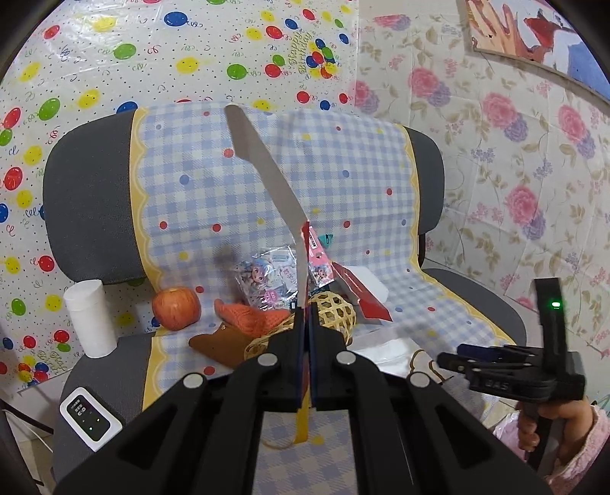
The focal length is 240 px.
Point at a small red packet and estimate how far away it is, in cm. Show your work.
Pixel: (358, 294)
Edge pixels: (332, 267), (382, 319)
Size in the image = sqrt((382 - 332)^2 + (319 - 267)^2) = 72 px
Real size: about 11.6 cm
Depth = focal length * real size / size in the image = 240 * 11.6 / 72 = 38.7 cm
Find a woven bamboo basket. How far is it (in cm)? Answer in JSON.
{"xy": [335, 313], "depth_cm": 26.5}
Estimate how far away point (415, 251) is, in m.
0.55
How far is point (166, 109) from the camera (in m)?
0.27
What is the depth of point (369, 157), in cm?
44.1
